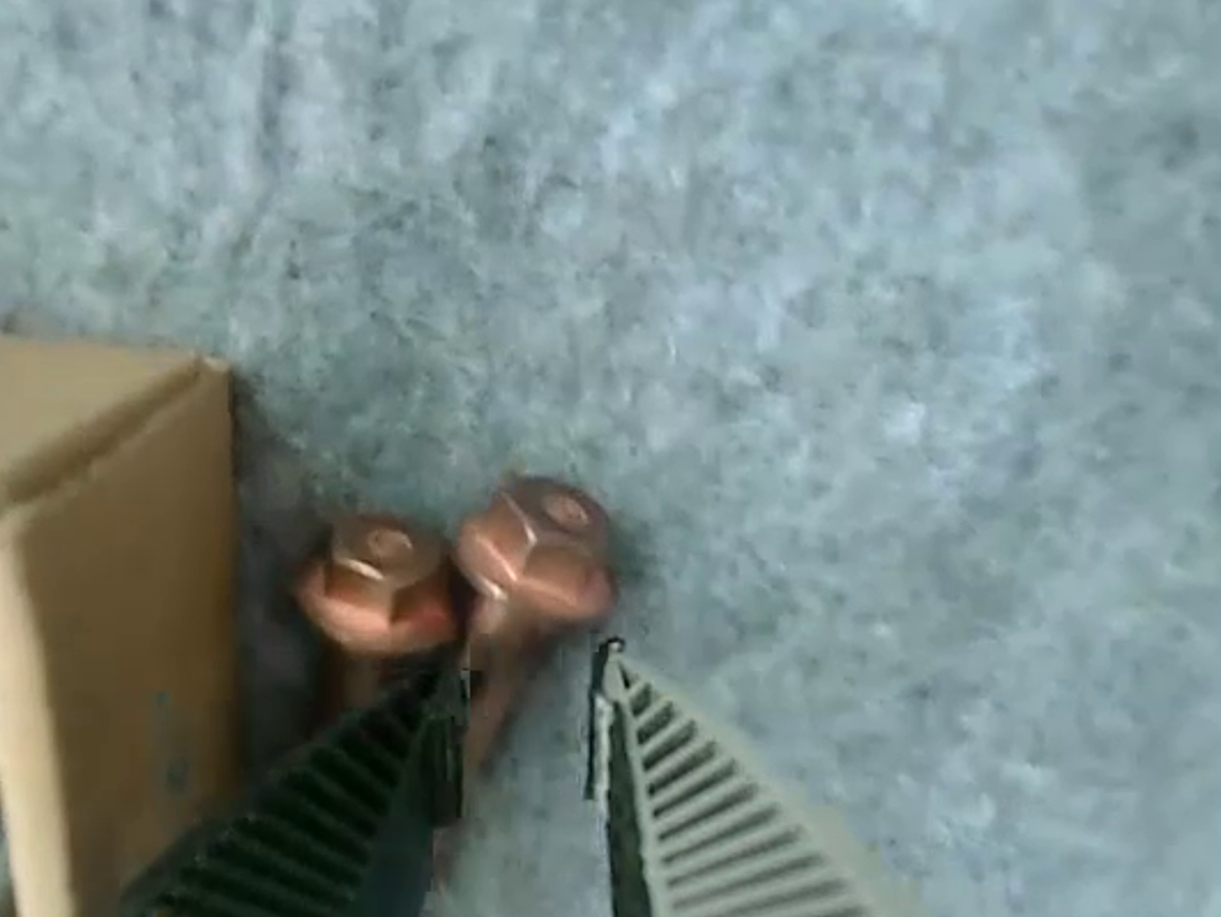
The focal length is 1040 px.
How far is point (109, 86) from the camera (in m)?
0.112
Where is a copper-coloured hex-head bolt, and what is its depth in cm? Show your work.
Pixel: (374, 590)
Edge pixels: (361, 513), (392, 681)
Span in the image = √((392 − 361)² + (681 − 513)²) = 171 px
Physical span ≈ 2.0 cm
Distance from the camera = focal length × physical span ÷ span in the image = 1040 × 2.0 ÷ 171 = 12.2 cm
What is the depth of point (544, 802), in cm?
14.5
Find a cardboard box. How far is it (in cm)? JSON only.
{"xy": [93, 690], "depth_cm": 9.2}
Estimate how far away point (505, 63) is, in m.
0.109
